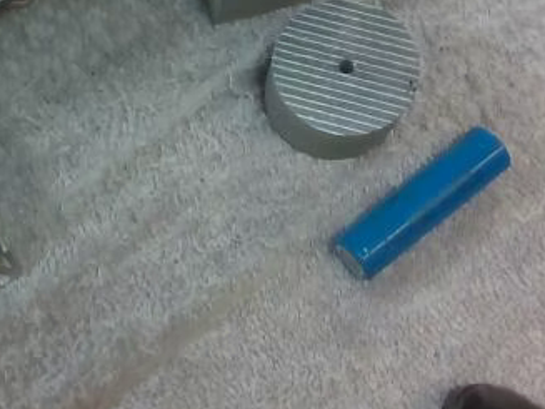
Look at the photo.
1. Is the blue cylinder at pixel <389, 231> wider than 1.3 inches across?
No.
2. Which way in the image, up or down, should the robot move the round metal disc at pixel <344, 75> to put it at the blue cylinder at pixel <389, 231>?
down
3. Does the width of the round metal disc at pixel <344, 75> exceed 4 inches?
No.
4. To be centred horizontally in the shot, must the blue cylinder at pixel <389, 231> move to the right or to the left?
left
